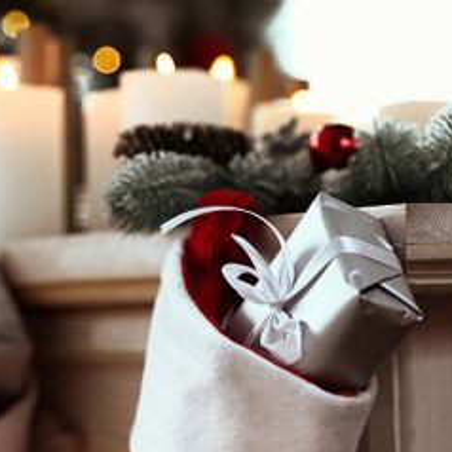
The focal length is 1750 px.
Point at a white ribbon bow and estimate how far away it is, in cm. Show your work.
Pixel: (282, 280)
Opposite edges: (162, 230), (397, 268)
Apparent size = √((397 - 162)² + (268 - 230)²) = 238 px
Actual size ≈ 14.9 cm
Depth = focal length × actual size / apparent size = 1750 × 14.9 / 238 = 109.6 cm
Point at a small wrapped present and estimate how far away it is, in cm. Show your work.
Pixel: (325, 297)
Opposite edges: (228, 320), (407, 282)
Apparent size = √((407 - 228)² + (320 - 282)²) = 183 px
Actual size ≈ 11.2 cm
Depth = focal length × actual size / apparent size = 1750 × 11.2 / 183 = 107.1 cm
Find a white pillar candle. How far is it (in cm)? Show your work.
Pixel: (14, 162)
Opposite edges: (10, 240), (14, 69)
Apparent size = √((14 - 10)² + (240 - 69)²) = 171 px
Actual size ≈ 14.2 cm
Depth = focal length × actual size / apparent size = 1750 × 14.2 / 171 = 145.3 cm
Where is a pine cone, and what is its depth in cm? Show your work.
Pixel: (183, 141)
Opposite edges: (118, 139), (249, 143)
Apparent size = √((249 - 118)² + (143 - 139)²) = 131 px
Actual size ≈ 9.5 cm
Depth = focal length × actual size / apparent size = 1750 × 9.5 / 131 = 126.9 cm
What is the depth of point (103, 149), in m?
1.415
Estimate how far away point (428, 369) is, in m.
1.136
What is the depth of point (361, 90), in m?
1.461
